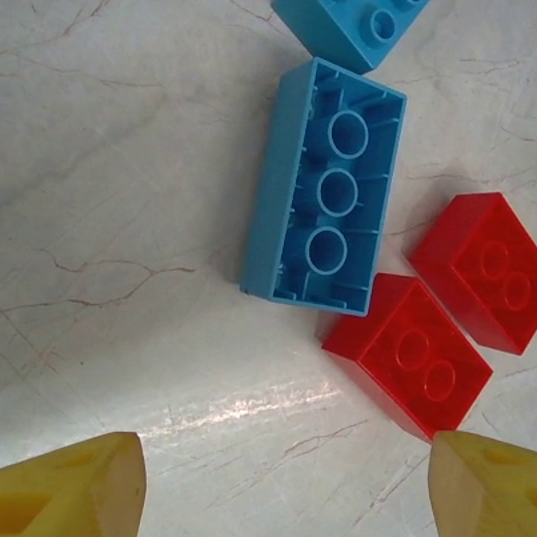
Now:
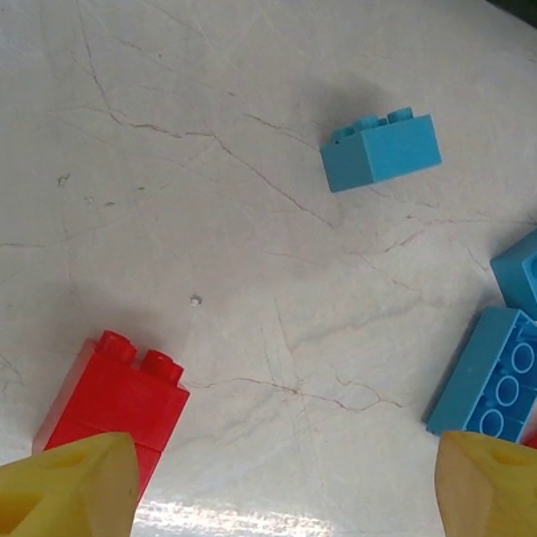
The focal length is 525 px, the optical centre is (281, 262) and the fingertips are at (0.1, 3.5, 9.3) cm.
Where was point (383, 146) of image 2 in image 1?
out of view
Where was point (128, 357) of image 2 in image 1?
out of view
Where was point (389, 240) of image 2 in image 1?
[65, 13]
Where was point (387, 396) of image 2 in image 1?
[162, 263]
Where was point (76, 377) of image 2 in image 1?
out of view
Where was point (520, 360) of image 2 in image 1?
[345, 139]
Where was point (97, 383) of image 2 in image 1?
out of view
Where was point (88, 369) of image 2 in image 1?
out of view
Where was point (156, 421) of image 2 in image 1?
out of view
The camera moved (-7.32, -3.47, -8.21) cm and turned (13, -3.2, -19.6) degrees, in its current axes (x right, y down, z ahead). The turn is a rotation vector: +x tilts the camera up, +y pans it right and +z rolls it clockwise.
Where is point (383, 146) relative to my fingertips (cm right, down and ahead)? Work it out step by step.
Same point in image 1: out of view, so can't triangulate
Depth by eye ≈ 18.5 cm
Right of the camera = (x - centre x) × depth / focal length = (383 - 281) × 18.5 / 525 = 3.6 cm
Down from the camera = (y - centre y) × depth / focal length = (146 - 262) × 18.5 / 525 = -4.1 cm
Offset = (right, down, depth) - fingertips = (3.6, -4.1, 18.5) - (0.1, 3.5, 9.3) = (3.5, -7.6, 9.2) cm
If I closed now, would that point be between the fingertips? no
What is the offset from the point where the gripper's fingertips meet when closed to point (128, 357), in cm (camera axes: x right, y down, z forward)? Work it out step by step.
Same point in image 1: out of view, so can't triangulate
Depth by eye ≈ 15.6 cm
Right of the camera = (x - centre x) × depth / focal length = (128 - 281) × 15.6 / 525 = -4.5 cm
Down from the camera = (y - centre y) × depth / focal length = (357 - 262) × 15.6 / 525 = 2.8 cm
Offset = (right, down, depth) - fingertips = (-4.5, 2.8, 15.6) - (0.1, 3.5, 9.3) = (-4.6, -0.7, 6.3) cm
If I closed now, would that point be between the fingertips? no
